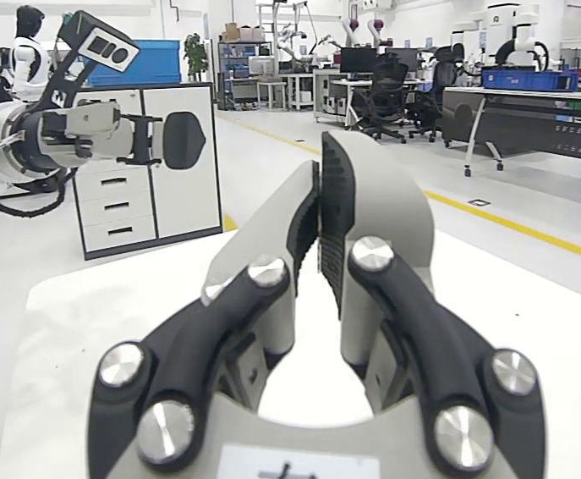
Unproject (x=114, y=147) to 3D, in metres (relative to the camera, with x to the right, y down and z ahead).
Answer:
(-0.163, -0.086, 0.376)

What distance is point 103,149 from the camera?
1.215ft

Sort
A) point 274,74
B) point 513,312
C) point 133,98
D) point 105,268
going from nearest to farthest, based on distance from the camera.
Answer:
1. point 513,312
2. point 105,268
3. point 133,98
4. point 274,74

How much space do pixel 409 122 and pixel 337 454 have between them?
4.731m

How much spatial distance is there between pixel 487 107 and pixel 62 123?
3.125m

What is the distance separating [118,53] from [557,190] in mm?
2891

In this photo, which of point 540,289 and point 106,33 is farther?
point 540,289

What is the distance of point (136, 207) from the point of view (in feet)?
6.612

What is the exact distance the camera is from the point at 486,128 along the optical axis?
2.896m

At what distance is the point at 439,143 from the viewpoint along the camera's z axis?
3999 millimetres

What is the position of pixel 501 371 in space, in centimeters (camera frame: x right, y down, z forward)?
(3.8, 2.3, 7.7)

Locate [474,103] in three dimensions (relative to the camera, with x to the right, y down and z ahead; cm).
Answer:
(148.0, -106.4, 303.8)

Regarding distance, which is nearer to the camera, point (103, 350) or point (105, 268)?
point (103, 350)

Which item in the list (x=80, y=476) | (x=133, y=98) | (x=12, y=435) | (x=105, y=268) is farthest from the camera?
(x=133, y=98)

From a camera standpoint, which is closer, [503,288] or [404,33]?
[503,288]

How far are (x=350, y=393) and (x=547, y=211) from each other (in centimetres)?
239.6

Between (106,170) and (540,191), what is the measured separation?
2589mm

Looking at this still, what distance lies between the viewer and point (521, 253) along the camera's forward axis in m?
1.902

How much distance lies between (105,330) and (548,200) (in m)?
2.672

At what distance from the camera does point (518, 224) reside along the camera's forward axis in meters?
2.183

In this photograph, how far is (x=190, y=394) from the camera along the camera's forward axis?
0.233 ft

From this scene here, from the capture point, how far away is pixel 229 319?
8.2cm

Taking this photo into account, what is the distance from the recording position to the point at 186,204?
2098mm
